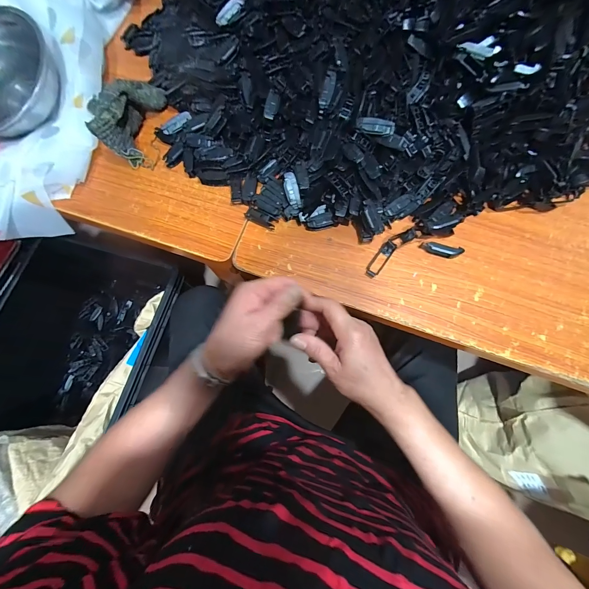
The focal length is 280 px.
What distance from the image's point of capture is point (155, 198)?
0.431 meters

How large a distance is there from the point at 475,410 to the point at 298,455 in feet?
2.061

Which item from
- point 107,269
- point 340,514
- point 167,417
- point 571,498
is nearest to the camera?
point 340,514

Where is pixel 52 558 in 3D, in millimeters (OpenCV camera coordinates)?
(-175, 191, 203)

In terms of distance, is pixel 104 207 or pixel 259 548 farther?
pixel 104 207

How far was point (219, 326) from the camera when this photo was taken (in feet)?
0.937

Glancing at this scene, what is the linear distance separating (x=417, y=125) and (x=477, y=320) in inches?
11.08

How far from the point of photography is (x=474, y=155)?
0.377 metres

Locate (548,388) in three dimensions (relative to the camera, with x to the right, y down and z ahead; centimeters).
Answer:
(55.9, 20.6, 61.9)

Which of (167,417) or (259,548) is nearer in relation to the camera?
(259,548)

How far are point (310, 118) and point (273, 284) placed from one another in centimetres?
25.4

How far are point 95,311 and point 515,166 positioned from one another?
106.8cm

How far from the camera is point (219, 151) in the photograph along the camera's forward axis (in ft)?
1.417

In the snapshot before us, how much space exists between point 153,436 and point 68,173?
0.408m

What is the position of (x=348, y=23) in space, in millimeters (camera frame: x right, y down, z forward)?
(78, -390, 405)

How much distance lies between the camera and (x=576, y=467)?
57.5 centimetres

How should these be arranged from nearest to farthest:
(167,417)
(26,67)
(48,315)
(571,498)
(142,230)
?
1. (167,417)
2. (142,230)
3. (26,67)
4. (571,498)
5. (48,315)

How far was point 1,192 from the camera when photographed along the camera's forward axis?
413mm

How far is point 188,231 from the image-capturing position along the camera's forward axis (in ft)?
1.360

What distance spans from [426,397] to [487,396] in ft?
1.453

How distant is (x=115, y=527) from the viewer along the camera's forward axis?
0.250m

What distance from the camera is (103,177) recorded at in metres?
0.442

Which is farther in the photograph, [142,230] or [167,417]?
[142,230]
